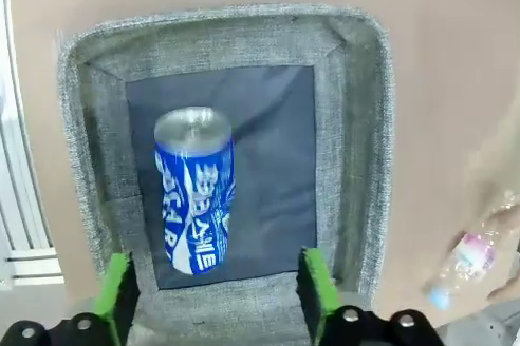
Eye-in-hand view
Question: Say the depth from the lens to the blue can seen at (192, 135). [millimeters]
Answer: approximately 287 mm

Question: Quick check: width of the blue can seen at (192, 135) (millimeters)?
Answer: approximately 57 mm

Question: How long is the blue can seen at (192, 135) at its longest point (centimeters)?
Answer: approximately 13.7 cm

